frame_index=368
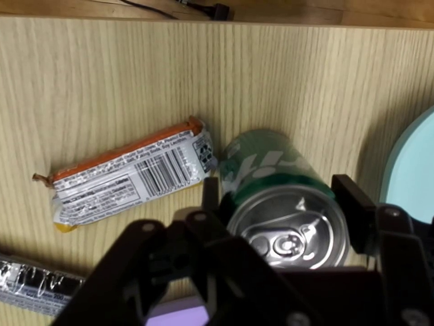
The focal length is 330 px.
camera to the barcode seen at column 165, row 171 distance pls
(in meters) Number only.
0.210

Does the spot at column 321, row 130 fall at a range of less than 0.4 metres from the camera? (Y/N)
Y.

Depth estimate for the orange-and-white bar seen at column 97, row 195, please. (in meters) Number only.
0.215

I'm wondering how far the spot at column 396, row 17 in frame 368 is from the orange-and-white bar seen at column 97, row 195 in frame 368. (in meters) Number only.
0.980

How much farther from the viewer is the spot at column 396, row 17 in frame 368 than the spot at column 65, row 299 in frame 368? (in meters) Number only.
0.651

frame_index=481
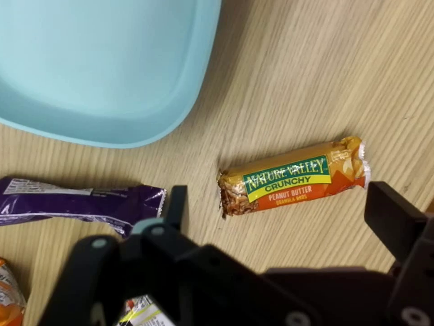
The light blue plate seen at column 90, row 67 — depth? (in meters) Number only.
0.251

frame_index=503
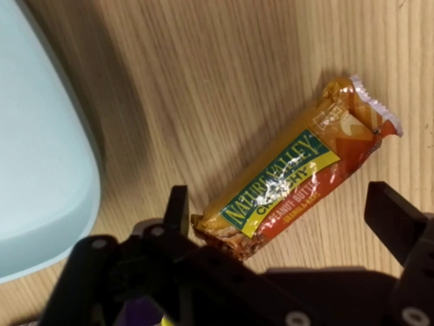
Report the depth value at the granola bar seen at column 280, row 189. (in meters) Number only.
0.176

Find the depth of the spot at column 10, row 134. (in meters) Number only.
0.194

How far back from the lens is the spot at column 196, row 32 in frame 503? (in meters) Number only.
0.172

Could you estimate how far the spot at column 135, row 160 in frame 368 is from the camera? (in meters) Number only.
0.208

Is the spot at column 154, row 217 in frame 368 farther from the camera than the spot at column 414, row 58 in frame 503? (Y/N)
Y.

